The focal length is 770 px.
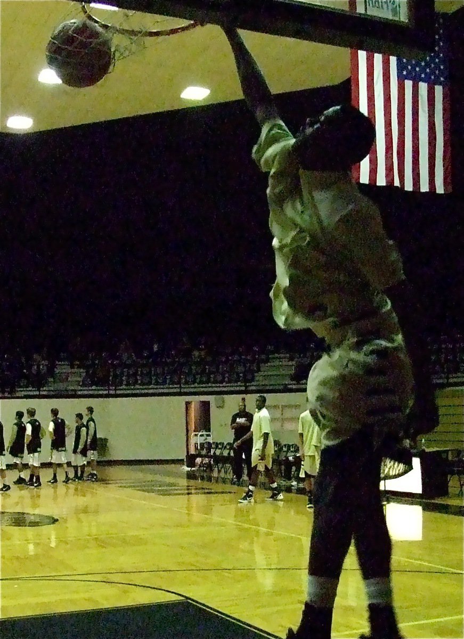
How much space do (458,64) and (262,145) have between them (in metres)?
7.16

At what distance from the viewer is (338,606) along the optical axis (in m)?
4.37

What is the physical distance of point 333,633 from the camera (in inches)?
148

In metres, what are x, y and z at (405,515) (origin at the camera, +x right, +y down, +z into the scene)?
(2.11, 2.39, 9.38)

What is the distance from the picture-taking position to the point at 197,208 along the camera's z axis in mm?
13836

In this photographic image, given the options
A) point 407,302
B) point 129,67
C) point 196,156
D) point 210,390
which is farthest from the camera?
point 210,390

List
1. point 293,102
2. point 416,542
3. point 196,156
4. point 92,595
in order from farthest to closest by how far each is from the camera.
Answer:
point 196,156, point 293,102, point 416,542, point 92,595

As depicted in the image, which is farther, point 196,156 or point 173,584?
point 196,156

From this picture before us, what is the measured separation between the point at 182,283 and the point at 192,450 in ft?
20.2

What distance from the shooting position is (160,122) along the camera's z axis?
10.8 metres

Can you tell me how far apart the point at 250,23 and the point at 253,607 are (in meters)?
3.20

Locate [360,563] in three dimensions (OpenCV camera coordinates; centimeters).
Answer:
(34, 64, 202)

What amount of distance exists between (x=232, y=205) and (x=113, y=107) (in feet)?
13.4

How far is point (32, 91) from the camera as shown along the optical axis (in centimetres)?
932

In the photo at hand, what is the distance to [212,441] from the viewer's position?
22.0 m

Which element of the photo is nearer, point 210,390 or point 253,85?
point 253,85

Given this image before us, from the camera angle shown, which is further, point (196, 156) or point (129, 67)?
point (196, 156)

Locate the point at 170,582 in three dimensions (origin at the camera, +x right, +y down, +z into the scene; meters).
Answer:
(-0.42, 1.81, 5.29)

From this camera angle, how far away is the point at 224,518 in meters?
9.42

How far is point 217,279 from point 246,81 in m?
18.2

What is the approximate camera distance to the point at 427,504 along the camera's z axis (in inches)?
421

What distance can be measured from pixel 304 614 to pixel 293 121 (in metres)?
9.22

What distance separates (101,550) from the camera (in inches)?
274
